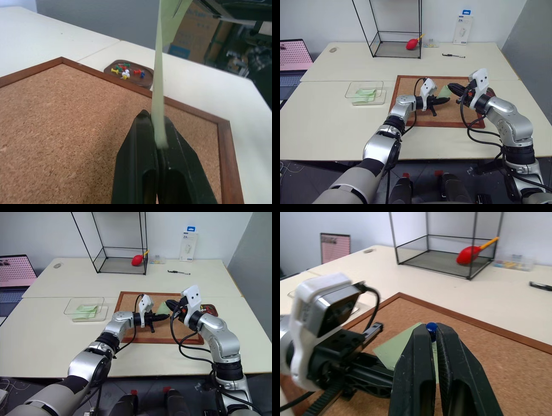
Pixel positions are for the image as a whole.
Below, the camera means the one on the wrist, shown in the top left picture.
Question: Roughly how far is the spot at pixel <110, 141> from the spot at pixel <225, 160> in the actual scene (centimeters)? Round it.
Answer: roughly 12 cm

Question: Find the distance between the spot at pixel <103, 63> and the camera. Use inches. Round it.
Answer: roughly 14 in

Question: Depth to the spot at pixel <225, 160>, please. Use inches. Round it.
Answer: roughly 7 in

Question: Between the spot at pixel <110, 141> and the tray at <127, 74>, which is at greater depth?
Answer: the tray at <127, 74>

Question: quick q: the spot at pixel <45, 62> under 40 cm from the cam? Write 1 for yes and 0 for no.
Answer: 1

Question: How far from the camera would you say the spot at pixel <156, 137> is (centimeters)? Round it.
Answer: roughly 7 cm

